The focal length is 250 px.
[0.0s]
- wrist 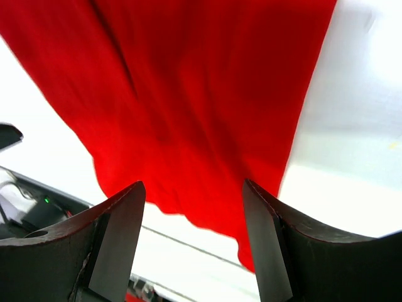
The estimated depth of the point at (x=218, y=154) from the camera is 20.6 cm.
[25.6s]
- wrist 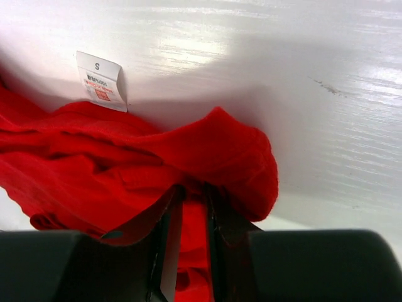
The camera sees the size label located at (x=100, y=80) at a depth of 12.5 cm.
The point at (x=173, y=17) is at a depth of 9.3 cm.
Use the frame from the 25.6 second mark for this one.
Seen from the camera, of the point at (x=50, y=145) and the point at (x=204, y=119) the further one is the point at (x=50, y=145).
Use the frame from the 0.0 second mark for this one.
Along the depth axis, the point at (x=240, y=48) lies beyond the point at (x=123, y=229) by 2.7 cm.
